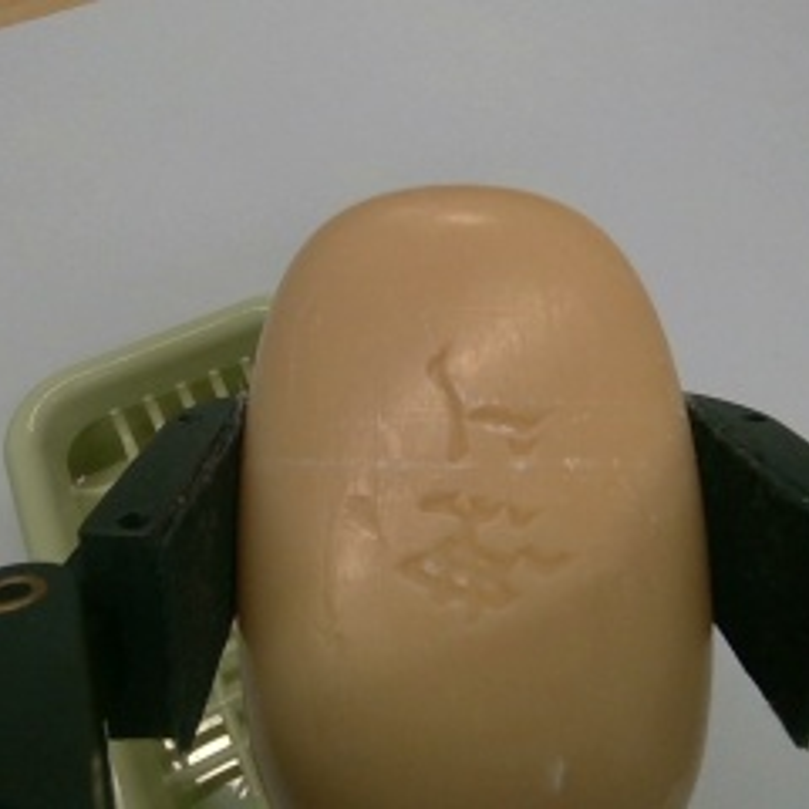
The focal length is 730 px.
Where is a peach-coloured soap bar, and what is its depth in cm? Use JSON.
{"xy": [476, 615], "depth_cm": 7.1}
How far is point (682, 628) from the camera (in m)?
0.077
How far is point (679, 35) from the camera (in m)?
0.288
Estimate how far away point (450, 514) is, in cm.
7.5
